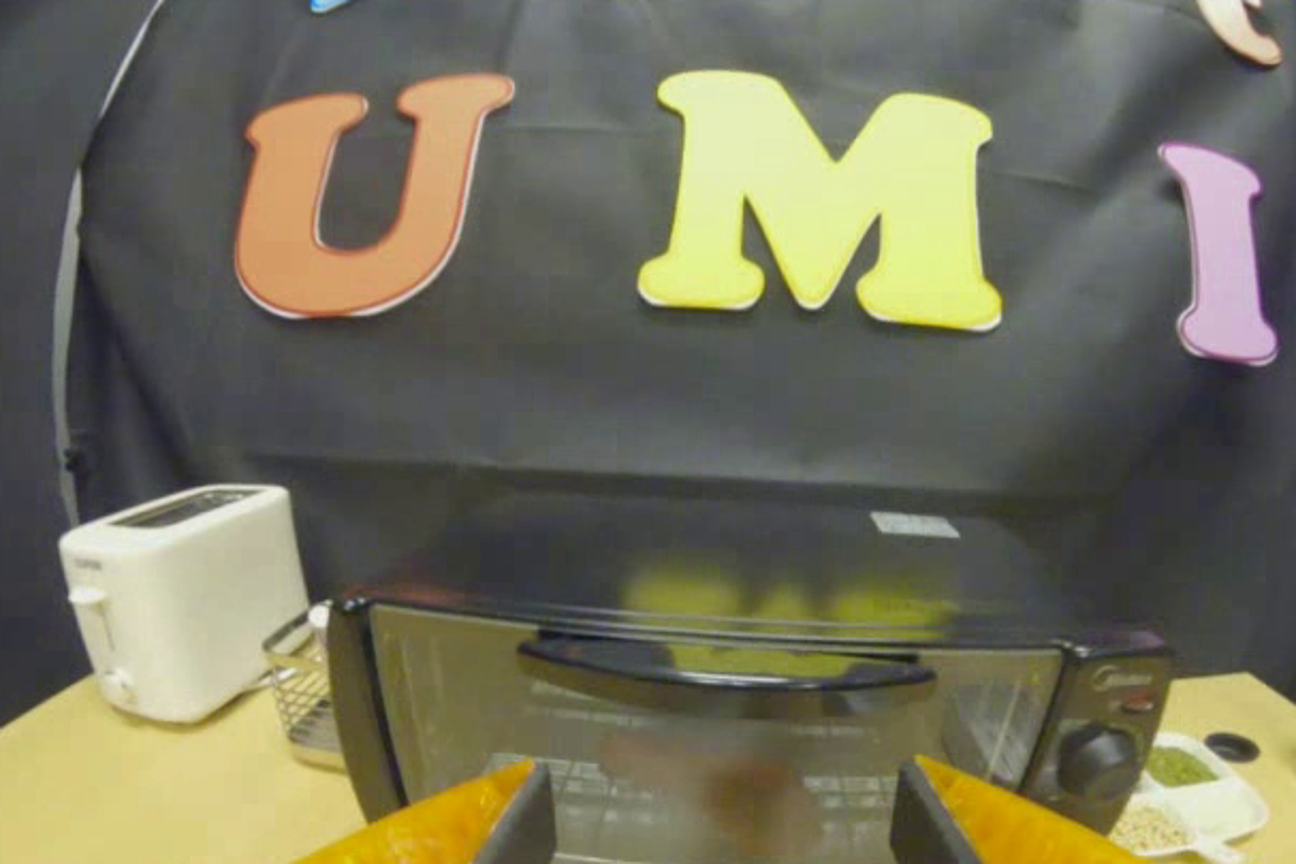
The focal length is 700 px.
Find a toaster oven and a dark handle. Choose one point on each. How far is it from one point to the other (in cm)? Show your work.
Toaster oven: at (714, 649), depth ≈ 23.4 cm
Dark handle: at (620, 670), depth ≈ 21.9 cm
Difference across the image ≈ 3.0 cm
Depth difference = 23.4 − 21.9 = 1.5 cm
Distance = √(difference across the image² + depth difference²) = √(3.0² + 1.5²) = 3.4 cm
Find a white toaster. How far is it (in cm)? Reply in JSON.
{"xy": [182, 568], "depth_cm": 38.7}
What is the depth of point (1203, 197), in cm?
58.5
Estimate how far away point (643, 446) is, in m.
0.624
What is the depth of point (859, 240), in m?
0.609
